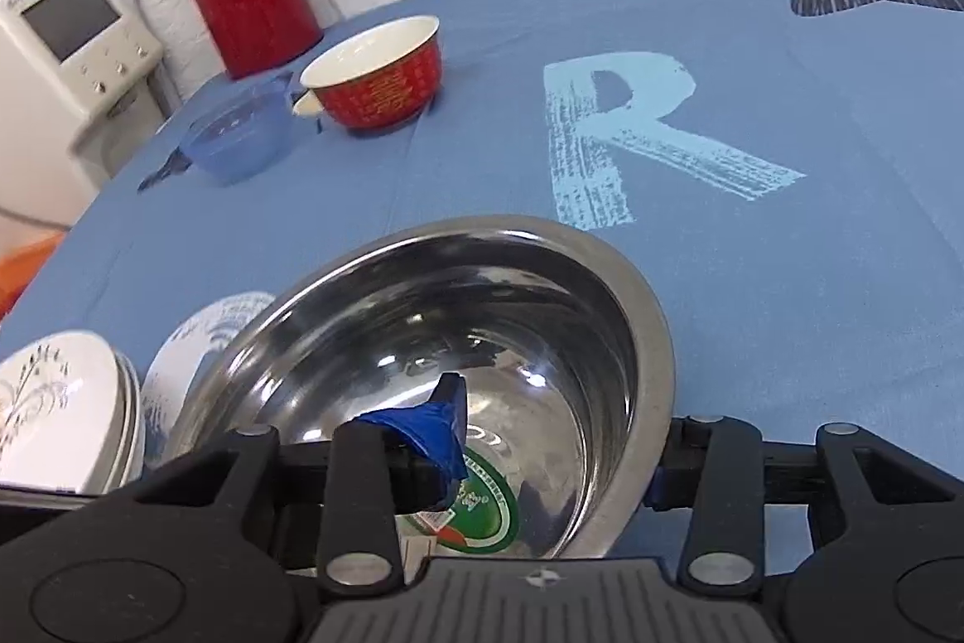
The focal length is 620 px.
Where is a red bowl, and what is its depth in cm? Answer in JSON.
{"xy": [382, 74], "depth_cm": 38.7}
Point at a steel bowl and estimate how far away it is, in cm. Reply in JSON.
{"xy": [552, 328], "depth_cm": 16.2}
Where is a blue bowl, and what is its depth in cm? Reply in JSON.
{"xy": [239, 137], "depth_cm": 41.9}
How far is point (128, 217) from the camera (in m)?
0.473
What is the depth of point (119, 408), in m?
0.209
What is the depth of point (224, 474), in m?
0.077
